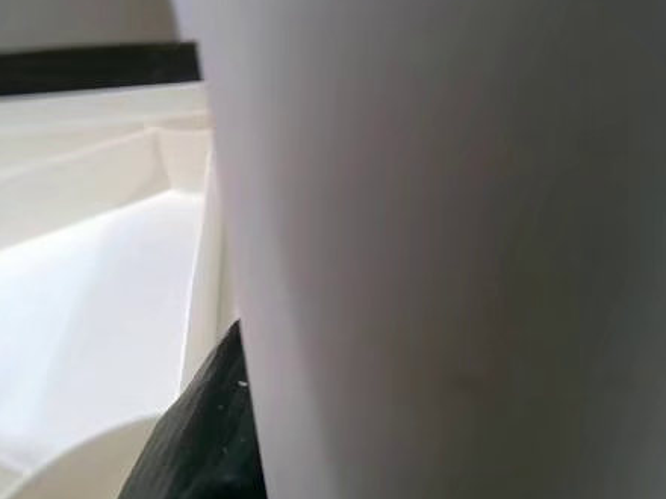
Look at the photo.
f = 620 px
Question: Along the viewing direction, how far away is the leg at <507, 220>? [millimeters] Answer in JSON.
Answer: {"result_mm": 44}

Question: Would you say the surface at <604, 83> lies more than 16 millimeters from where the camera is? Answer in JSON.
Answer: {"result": true}

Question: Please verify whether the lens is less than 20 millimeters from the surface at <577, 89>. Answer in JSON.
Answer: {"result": false}

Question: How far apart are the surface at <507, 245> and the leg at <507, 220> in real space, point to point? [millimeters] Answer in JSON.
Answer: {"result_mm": 2}

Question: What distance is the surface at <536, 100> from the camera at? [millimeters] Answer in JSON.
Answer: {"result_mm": 40}

